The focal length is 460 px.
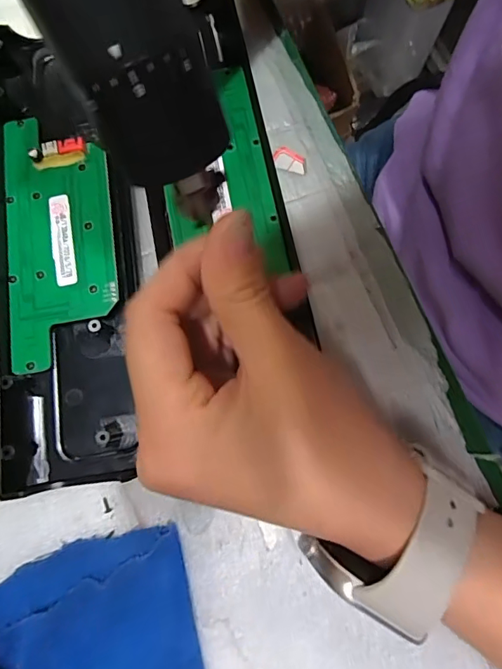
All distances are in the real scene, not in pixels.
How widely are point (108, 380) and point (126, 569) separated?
0.08 metres

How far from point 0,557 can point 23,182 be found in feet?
0.60

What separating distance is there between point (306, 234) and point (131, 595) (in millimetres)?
186

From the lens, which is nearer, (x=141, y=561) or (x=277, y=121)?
(x=141, y=561)

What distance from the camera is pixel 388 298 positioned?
0.791 feet

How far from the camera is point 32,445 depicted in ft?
0.74

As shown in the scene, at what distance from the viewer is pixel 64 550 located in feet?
0.73

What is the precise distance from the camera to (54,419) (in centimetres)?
22.9

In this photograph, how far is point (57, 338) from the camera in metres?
0.23

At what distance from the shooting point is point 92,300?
22.9cm

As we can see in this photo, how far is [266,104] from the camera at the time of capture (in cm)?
25.2

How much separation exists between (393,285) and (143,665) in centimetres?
20.5

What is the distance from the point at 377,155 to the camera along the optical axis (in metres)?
0.41

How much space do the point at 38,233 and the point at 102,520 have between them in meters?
0.14

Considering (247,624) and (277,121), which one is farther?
(277,121)

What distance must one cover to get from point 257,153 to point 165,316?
0.13 metres

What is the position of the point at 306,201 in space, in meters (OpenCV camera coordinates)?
(0.030, -0.076, 0.244)

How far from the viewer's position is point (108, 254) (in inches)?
9.13

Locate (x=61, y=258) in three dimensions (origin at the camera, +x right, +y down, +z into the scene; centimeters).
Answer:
(-9.7, -4.2, 23.2)

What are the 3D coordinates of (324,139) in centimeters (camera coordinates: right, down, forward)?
(4.2, -11.5, 25.1)
